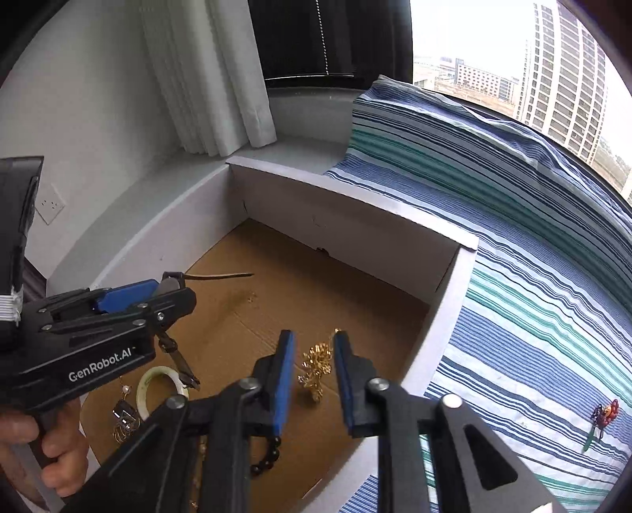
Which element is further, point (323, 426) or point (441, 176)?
point (441, 176)

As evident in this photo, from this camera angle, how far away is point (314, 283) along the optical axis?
0.894 feet

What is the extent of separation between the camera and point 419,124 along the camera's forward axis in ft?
1.034

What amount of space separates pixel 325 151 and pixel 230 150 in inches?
9.36

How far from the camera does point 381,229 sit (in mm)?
209

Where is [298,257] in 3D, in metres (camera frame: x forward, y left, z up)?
(0.298, 0.019, 0.019)

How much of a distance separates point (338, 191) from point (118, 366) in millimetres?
208

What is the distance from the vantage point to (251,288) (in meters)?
0.279

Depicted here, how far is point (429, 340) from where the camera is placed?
12.6 cm

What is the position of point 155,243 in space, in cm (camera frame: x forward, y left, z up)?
(24.6, 19.1, 3.5)

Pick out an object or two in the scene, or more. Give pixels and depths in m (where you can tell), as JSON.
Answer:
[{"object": "gold chain", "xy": [316, 369]}, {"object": "box", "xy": [348, 205], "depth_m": 0.214}]

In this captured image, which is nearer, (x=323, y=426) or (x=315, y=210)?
(x=323, y=426)

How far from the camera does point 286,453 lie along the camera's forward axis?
0.169m

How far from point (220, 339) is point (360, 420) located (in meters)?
0.217

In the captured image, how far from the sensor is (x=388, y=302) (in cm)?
24.7

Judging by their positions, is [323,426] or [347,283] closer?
[323,426]

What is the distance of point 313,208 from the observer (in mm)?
250

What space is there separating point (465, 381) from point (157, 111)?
3.060ft
